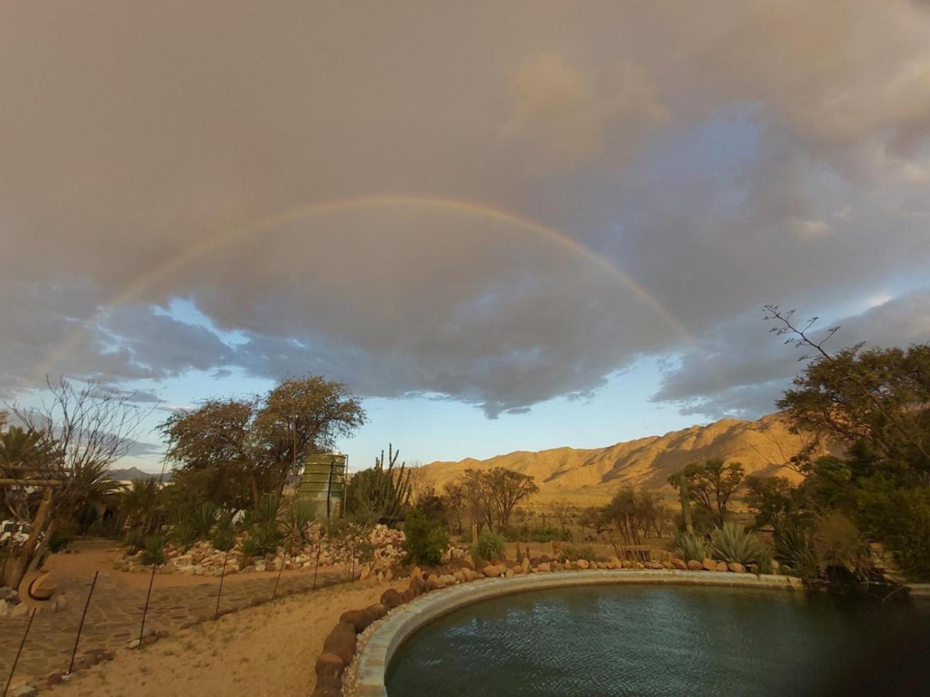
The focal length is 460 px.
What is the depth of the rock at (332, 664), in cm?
556.2
